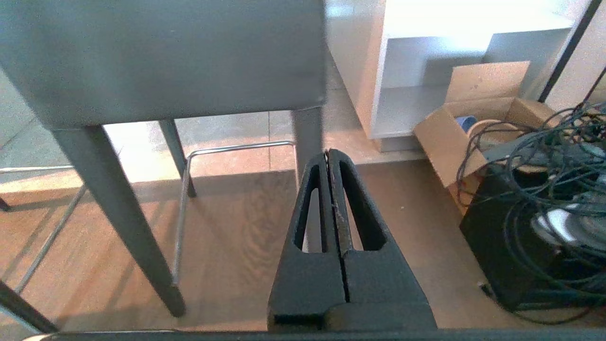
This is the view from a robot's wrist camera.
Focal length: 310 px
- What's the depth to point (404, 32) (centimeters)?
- 81.2 centimeters
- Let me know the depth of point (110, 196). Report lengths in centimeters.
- 46.2 centimeters
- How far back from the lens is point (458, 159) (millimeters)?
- 798 millimeters
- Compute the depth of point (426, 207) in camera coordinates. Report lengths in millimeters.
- 941 millimeters
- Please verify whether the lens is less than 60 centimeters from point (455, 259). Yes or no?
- no
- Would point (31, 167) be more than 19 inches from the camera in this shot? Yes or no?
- yes
